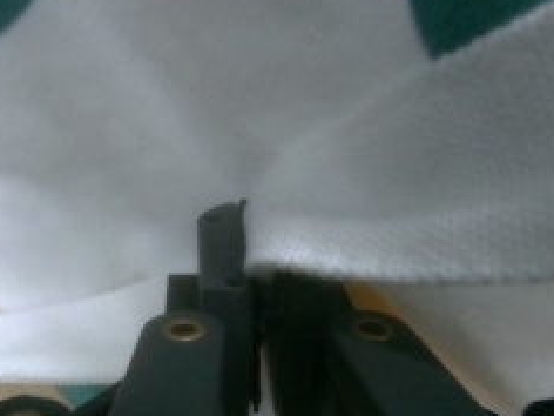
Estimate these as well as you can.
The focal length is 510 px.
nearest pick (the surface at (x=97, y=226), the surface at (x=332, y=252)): The surface at (x=332, y=252)
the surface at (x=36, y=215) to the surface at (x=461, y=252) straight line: 11 centimetres
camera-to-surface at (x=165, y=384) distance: 6 centimetres
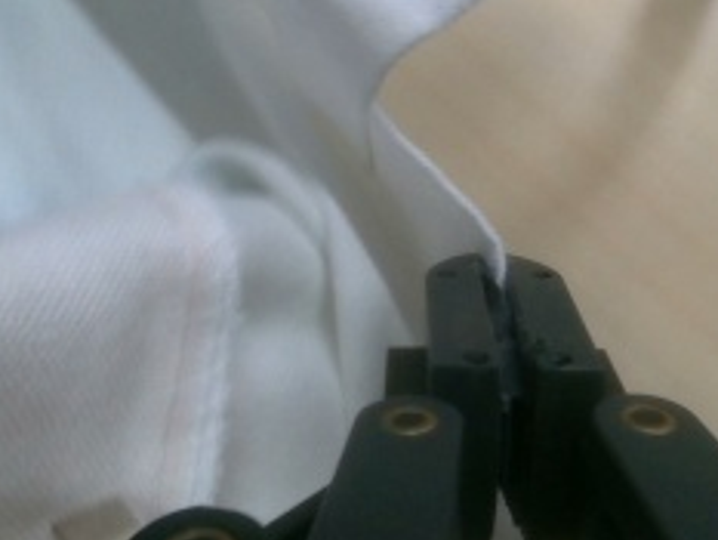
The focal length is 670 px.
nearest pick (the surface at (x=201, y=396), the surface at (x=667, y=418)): The surface at (x=667, y=418)
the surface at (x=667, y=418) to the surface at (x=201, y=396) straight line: 10 centimetres
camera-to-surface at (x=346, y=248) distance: 16 centimetres
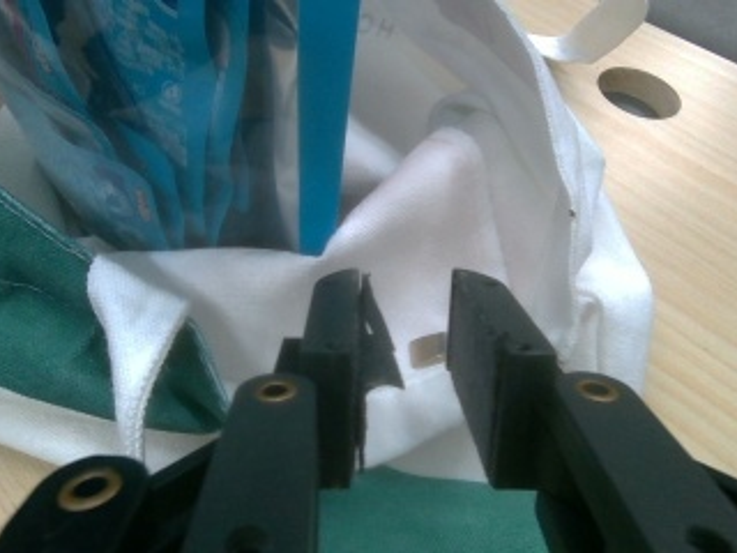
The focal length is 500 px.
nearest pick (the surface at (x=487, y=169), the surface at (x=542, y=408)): The surface at (x=542, y=408)
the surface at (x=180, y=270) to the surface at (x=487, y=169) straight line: 11 centimetres
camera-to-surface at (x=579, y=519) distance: 7 centimetres
